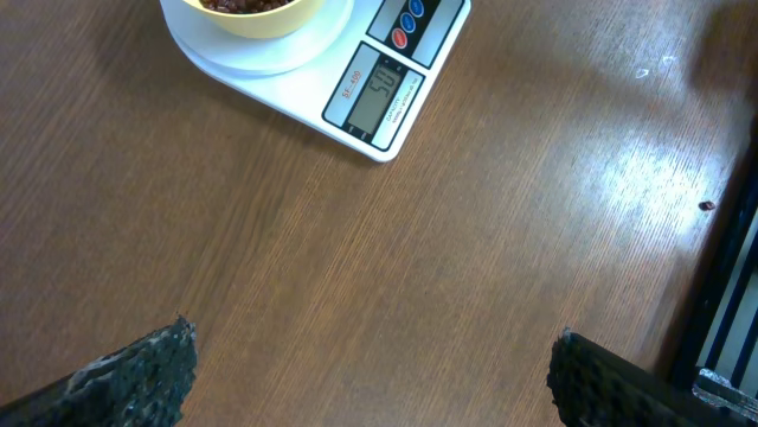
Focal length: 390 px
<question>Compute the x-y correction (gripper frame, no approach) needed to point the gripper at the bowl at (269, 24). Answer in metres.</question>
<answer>0.068 m to the left / 0.074 m up.</answer>
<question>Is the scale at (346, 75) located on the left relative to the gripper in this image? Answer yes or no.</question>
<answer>Yes.</answer>
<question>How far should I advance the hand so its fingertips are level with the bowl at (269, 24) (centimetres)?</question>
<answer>19.4 cm.</answer>
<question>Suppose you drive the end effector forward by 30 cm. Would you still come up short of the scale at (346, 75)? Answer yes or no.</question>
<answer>No.</answer>
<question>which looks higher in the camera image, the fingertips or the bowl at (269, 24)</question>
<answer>The bowl at (269, 24).</answer>
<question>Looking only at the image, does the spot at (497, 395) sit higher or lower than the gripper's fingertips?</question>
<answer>Lower.</answer>
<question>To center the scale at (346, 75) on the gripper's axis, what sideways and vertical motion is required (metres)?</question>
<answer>0.024 m to the left / 0.039 m up.</answer>
